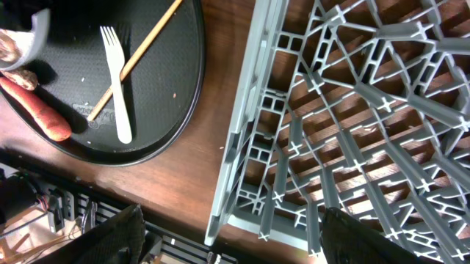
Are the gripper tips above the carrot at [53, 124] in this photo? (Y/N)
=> N.
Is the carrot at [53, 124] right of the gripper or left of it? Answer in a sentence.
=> Relative to the gripper, the carrot at [53, 124] is on the left.
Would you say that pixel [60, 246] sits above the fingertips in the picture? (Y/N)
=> N.
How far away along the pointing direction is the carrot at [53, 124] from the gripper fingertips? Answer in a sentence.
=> The carrot at [53, 124] lies ahead of the gripper tips, along the gripper axis, by 10.0 in.
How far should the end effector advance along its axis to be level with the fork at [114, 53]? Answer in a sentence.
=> Along the gripper's pointing direction, the fork at [114, 53] lies ahead of the fingertips by 10.1 in.
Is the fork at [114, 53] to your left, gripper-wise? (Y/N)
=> Y
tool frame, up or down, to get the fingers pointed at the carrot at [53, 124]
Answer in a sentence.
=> In the end effector's frame, the vertical direction toward the carrot at [53, 124] is down.
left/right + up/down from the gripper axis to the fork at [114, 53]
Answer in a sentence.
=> To center the fork at [114, 53] on the tool axis, the gripper moves 6.2 in to the left and 1.4 in up.
